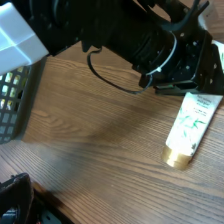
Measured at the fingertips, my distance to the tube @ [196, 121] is 0.256 m.
